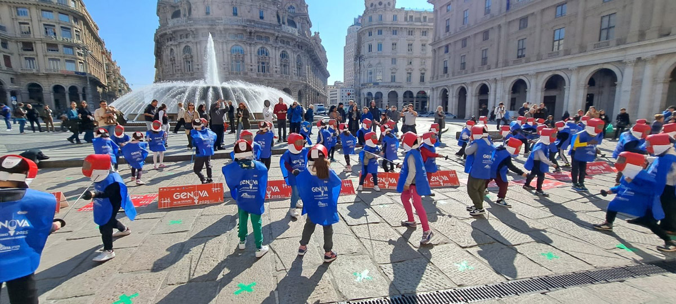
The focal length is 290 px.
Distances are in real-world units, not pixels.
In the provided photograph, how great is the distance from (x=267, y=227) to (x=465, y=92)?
37384 millimetres

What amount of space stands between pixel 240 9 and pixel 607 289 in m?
56.5

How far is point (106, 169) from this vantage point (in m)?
3.45

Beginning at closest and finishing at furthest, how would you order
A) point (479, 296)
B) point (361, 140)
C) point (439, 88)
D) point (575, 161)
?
point (479, 296) → point (575, 161) → point (361, 140) → point (439, 88)

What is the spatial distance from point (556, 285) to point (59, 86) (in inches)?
2531

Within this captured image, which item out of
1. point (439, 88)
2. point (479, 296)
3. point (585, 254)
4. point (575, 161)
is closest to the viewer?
point (479, 296)

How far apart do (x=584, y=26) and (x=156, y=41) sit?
64.5 m

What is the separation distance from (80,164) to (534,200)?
1210 cm

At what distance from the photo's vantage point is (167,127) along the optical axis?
12586 mm

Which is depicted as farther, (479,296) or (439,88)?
(439,88)

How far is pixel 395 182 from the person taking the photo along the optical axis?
21.7 feet

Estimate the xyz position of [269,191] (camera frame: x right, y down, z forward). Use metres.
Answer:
(-1.42, 0.81, 5.97)

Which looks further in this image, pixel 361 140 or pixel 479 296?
pixel 361 140

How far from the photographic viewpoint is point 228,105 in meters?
12.7

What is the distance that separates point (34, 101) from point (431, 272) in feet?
208

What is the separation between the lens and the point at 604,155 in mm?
9867

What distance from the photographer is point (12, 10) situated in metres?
41.8

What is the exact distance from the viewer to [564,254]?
3.68m

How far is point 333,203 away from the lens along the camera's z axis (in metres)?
3.46

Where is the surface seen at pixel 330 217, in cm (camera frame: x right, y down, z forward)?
(-8, 79, 346)

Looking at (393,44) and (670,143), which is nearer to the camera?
(670,143)

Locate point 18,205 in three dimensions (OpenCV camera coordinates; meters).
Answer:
(-2.52, 0.42, 2.28)

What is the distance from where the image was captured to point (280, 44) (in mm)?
51344
